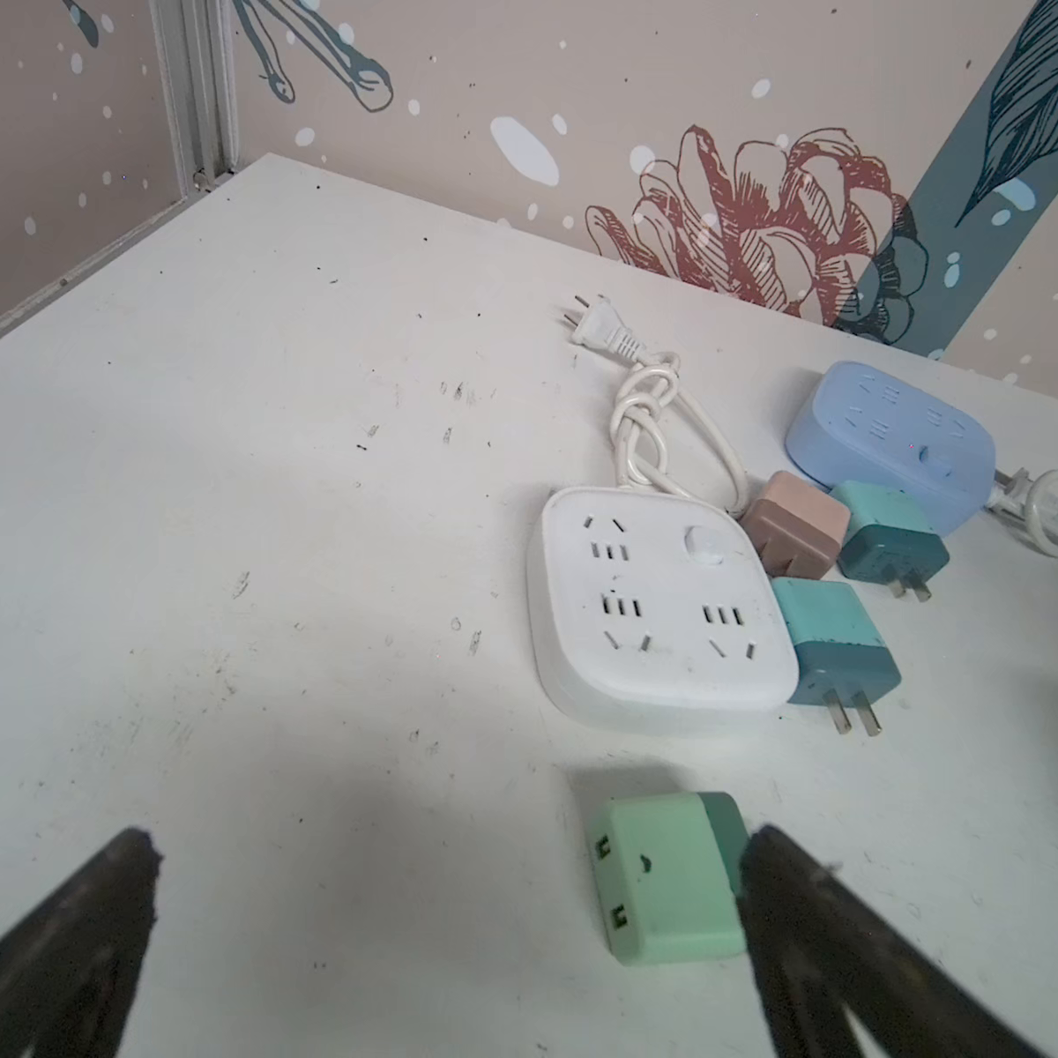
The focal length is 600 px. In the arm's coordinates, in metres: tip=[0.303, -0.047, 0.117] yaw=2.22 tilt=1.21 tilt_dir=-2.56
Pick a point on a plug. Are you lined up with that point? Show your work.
Plug: pixel (668, 843)
Where the gripper would land if lowered straight down: (375, 966)
Offset right in the image ≈ 0.085 m
Offset up in the image ≈ 0.026 m
Image right, in the arm's axes = (cos(yaw), sin(yaw)) = (cos(2.22), sin(2.22)) = (-0.605, 0.797)
Image up, in the arm's axes = (-sin(yaw), cos(yaw)) = (-0.797, -0.605)
Move = offset right × image right + offset up × image up = 0.085 × (-0.605, 0.797) + 0.026 × (-0.797, -0.605) = (-0.072, 0.052) m
Goal = tip + move = (0.303, -0.047) + (-0.072, 0.052) = (0.231, 0.005) m
Distance to move = √((-0.072)² + 0.052²) = 0.089 m
Lined up (within 0.02 m)? 0.089 ≥ 0.02, so no
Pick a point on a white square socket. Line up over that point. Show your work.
White square socket: pixel (656, 619)
Where the gripper would land if lowered straight down: (375, 966)
Offset right in the image ≈ 0.098 m
Offset up in the image ≈ 0.099 m
Image right, in the arm's axes = (cos(yaw), sin(yaw)) = (cos(2.22), sin(2.22)) = (-0.605, 0.797)
Image up, in the arm's axes = (-sin(yaw), cos(yaw)) = (-0.797, -0.605)
Move = offset right × image right + offset up × image up = 0.098 × (-0.605, 0.797) + 0.099 × (-0.797, -0.605) = (-0.138, 0.018) m
Goal = tip + move = (0.303, -0.047) + (-0.138, 0.018) = (0.165, -0.029) m
Distance to move = √((-0.138)² + 0.018²) = 0.139 m
Lined up before the move (within 0.02 m)? 0.139 ≥ 0.02, so no
